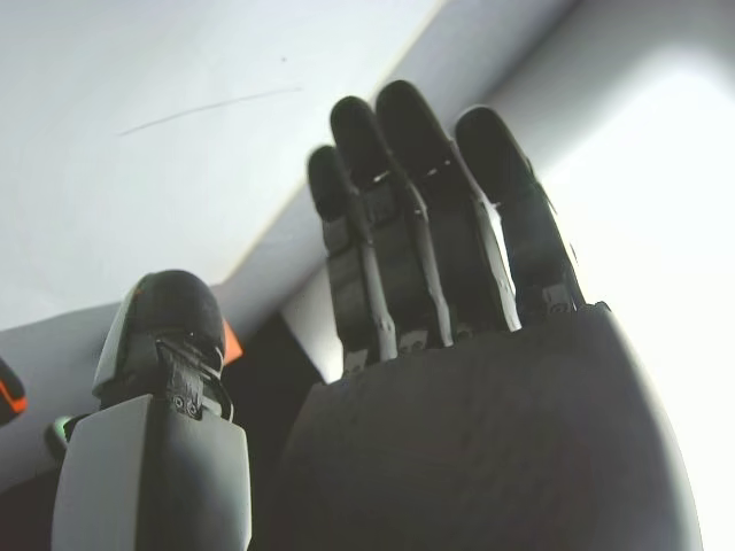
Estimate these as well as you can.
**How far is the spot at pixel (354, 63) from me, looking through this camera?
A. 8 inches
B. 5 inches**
A

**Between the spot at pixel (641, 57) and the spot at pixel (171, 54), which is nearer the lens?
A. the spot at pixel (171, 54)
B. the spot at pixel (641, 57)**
A

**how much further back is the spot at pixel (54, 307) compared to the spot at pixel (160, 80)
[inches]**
3 inches.

